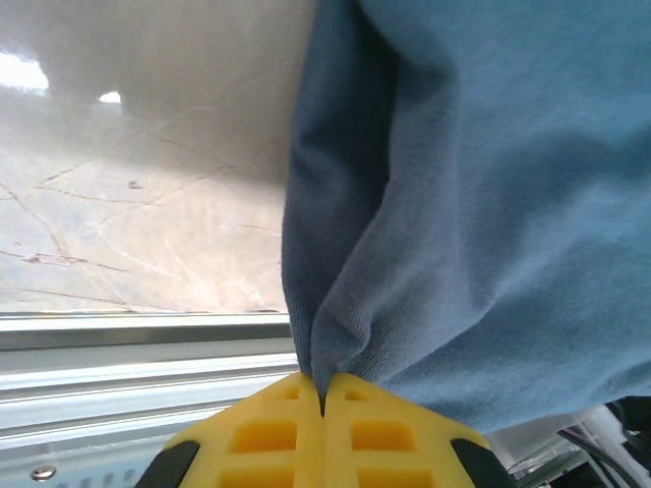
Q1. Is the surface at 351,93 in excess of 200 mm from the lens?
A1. Nope.

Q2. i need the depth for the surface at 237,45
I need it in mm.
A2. The estimated depth of the surface at 237,45 from the camera is 92 mm.

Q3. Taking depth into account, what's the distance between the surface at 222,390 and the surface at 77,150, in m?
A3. The distance from the surface at 222,390 to the surface at 77,150 is 0.145 m.

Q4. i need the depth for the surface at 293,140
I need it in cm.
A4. The surface at 293,140 lies at roughly 11.0 cm from the camera.

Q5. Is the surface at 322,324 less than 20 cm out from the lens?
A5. Yep.

